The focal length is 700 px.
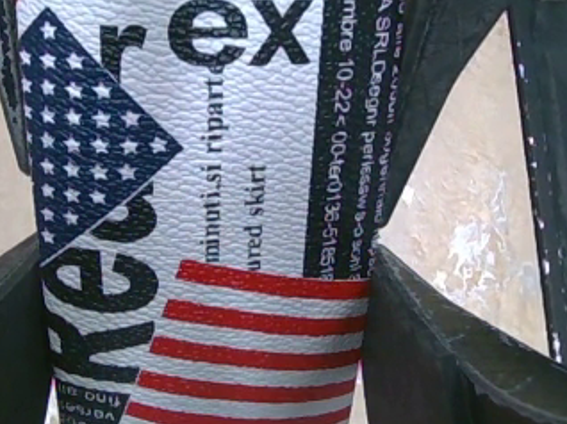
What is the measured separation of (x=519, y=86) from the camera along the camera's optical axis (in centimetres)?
40.8

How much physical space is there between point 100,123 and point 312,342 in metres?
0.058

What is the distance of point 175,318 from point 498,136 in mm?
322

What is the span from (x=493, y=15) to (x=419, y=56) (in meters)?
0.013

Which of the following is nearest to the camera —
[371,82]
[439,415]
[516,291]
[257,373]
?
[439,415]

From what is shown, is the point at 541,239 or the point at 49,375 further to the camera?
the point at 541,239

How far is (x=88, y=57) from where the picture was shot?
100 mm

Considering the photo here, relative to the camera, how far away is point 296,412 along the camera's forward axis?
14.2 centimetres

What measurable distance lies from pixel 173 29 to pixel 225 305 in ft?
0.162

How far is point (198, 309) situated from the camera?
0.122m

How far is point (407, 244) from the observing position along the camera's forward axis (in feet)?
1.276

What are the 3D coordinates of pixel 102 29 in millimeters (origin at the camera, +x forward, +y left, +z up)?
(98, 26, 27)

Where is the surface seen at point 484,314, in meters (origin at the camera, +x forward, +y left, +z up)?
(0.389, -0.108, -0.055)

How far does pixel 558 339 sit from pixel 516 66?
0.156 m

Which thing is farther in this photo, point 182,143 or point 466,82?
point 466,82

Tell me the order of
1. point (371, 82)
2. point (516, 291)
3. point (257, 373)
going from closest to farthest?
1. point (371, 82)
2. point (257, 373)
3. point (516, 291)

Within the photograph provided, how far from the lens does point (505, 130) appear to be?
40.5 centimetres

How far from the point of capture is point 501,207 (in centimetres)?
39.9

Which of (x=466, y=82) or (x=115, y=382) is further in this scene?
(x=466, y=82)

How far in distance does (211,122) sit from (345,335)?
5.3 cm

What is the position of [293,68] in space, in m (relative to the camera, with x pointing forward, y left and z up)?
(0.105, -0.001, 0.022)

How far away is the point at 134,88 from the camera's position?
102 millimetres

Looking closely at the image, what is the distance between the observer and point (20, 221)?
1.192 feet
